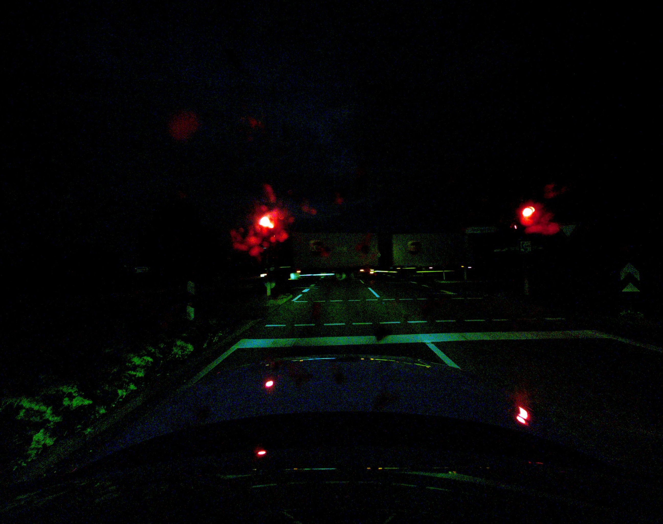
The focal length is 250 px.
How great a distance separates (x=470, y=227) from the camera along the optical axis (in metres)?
17.5

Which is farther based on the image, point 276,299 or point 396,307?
point 276,299

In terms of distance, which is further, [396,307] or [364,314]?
[396,307]

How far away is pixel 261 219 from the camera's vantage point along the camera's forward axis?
10.5 metres

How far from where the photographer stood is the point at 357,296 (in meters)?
11.0

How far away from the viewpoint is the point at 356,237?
828 inches

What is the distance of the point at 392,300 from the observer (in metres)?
9.54

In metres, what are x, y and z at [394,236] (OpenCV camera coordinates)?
(5.16, -2.11, 21.92)

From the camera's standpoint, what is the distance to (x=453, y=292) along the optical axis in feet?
38.6

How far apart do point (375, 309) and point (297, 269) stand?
13.1 metres

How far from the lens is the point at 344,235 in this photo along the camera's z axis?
2072 cm

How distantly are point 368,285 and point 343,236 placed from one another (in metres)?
6.35

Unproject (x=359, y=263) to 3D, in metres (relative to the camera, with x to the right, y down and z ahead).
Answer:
(1.99, 0.22, 21.00)

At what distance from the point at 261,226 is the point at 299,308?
4.21 m

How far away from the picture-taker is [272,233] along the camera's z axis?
10774 mm

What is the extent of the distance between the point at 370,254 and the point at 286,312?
47.5ft

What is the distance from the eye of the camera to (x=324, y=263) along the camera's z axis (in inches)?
792

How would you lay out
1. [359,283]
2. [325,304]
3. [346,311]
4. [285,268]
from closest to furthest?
[346,311]
[325,304]
[359,283]
[285,268]

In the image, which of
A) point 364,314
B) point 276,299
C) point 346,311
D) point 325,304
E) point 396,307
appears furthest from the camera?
point 276,299

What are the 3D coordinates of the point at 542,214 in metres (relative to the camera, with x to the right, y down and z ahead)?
(8.59, -1.89, 10.33)

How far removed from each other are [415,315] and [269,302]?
5296 millimetres

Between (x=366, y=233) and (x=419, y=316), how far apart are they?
15.1 meters
